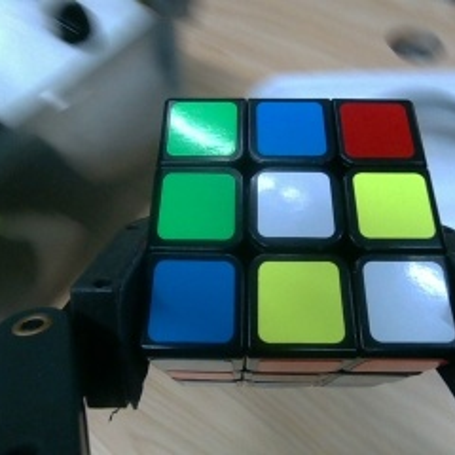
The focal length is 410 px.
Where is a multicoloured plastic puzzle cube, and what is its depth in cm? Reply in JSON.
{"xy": [300, 298], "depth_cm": 7.5}
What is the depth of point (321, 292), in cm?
7.5
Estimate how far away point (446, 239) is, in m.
0.084
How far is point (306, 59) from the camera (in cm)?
37.0
